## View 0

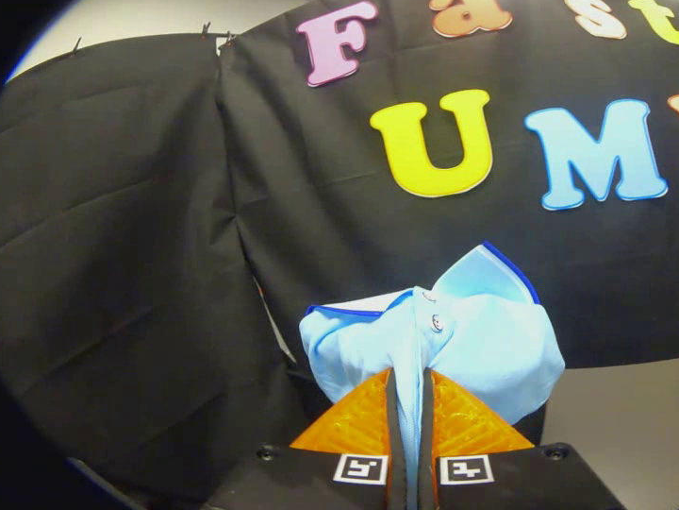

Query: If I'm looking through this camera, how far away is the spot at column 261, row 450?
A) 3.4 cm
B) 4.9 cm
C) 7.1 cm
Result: C
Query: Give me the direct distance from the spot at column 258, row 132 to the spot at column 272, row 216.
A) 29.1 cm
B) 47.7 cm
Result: A
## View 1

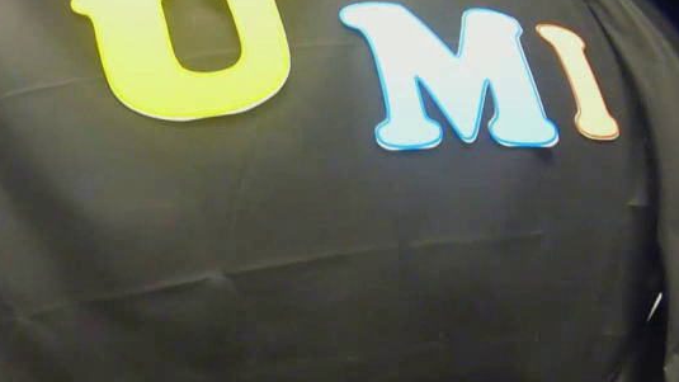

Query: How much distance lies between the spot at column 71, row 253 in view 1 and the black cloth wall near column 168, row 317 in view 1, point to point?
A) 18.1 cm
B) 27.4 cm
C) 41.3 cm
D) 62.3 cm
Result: A
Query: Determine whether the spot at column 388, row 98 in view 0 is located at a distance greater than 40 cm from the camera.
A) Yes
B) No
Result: A
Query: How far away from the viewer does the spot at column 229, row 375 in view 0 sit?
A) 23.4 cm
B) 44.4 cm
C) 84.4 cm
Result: C
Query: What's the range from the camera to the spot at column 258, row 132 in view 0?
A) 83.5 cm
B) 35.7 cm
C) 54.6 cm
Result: A
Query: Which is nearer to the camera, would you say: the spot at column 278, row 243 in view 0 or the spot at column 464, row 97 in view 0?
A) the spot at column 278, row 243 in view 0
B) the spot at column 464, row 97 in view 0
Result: B
